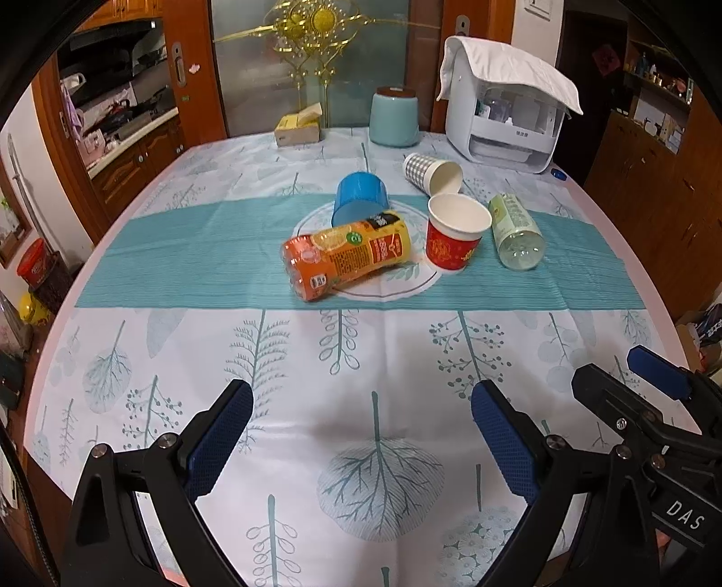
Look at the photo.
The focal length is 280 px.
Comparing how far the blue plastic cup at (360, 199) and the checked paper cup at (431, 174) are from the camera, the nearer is the blue plastic cup.
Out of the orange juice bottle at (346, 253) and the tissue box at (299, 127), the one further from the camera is the tissue box.
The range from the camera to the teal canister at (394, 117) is 47.7 cm.
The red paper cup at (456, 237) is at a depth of 25.6 cm.
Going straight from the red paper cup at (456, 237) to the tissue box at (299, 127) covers 47.6 cm.
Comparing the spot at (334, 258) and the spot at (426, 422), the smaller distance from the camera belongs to the spot at (426, 422).
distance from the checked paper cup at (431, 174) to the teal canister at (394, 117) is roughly 23.8 cm
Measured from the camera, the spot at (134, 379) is 21.8 cm away.
